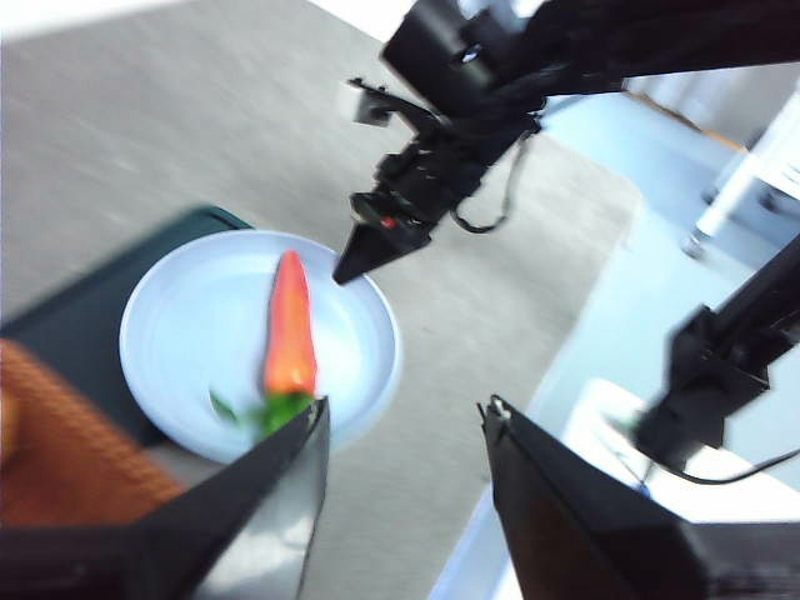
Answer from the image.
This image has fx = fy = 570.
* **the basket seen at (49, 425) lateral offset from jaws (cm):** left 23
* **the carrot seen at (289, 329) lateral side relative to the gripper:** left
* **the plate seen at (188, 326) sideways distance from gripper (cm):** left 19
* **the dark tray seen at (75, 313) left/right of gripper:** left
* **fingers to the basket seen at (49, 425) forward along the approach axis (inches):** 8
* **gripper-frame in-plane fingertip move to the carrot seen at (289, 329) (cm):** left 11, down 13
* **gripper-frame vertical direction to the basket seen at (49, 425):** down
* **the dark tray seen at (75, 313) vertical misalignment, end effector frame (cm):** down 11
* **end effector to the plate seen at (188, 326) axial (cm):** 34
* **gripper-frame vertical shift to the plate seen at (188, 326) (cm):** down 12
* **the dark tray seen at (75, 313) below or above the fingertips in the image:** above
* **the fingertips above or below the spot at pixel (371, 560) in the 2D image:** above
